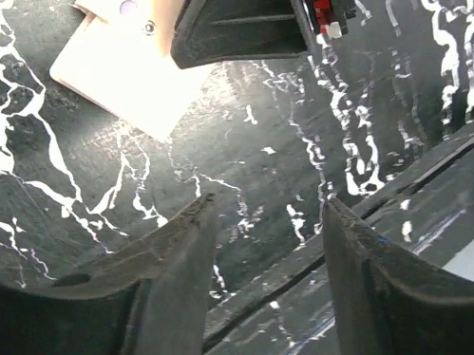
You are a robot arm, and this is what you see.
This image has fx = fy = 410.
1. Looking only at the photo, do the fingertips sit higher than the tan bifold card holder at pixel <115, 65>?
No.
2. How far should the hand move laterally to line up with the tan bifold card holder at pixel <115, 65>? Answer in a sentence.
The lateral offset of the tan bifold card holder at pixel <115, 65> from the gripper fingertips is 8.8 centimetres left.
